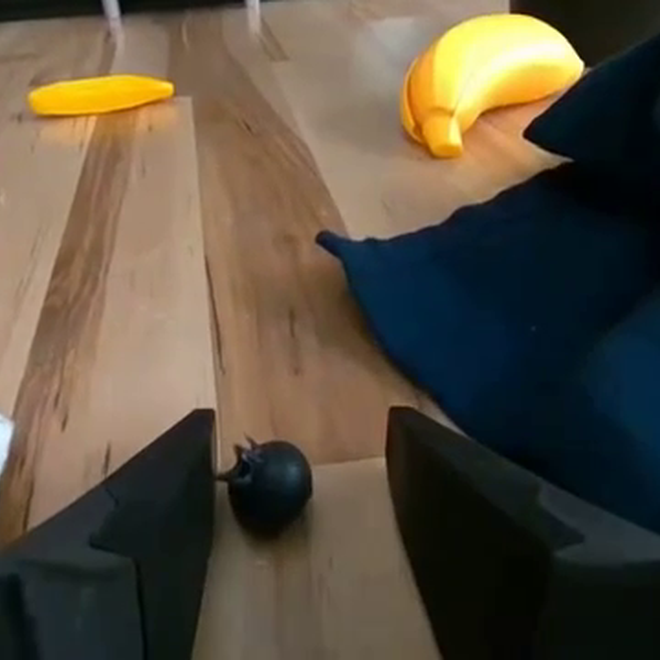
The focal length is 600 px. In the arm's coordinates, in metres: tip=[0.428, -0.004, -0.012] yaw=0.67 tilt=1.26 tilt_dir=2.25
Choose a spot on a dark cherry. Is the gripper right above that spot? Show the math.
Dark cherry: at (270, 484)
Where the gripper would land: (310, 458)
Gap right in the image ≈ -0.008 m
Gap up in the image ≈ -0.012 m
Image right, in the arm's axes = (cos(yaw), sin(yaw)) = (cos(0.67), sin(0.67)) = (0.784, 0.621)
Image up, in the arm's axes = (-sin(yaw), cos(yaw)) = (-0.621, 0.784)
Move = gap right × image right + gap up × image up = -0.008 × (0.784, 0.621) + (-0.012) × (-0.621, 0.784) = (0.001, -0.014) m
Target = tip + move = (0.428, -0.004) + (0.001, -0.014) = (0.429, -0.018) m
Distance to move = √(0.001² + (-0.014)²) = 0.014 m
Lined up (within 0.02 m)? 0.014 < 0.02, so yes
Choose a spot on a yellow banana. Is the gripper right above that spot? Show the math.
Yellow banana: at (484, 68)
Where the gripper would land: (310, 458)
Gap right in the image ≈ 0.078 m
Gap up in the image ≈ 0.164 m
Image right, in the arm's axes = (cos(yaw), sin(yaw)) = (cos(0.67), sin(0.67)) = (0.784, 0.621)
Image up, in the arm's axes = (-sin(yaw), cos(yaw)) = (-0.621, 0.784)
Move = gap right × image right + gap up × image up = 0.078 × (0.784, 0.621) + 0.164 × (-0.621, 0.784) = (-0.041, 0.177) m
Target = tip + move = (0.428, -0.004) + (-0.041, 0.177) = (0.387, 0.173) m
Distance to move = √((-0.041)² + 0.177²) = 0.182 m
Lined up (within 0.02 m)? 0.182 ≥ 0.02, so no
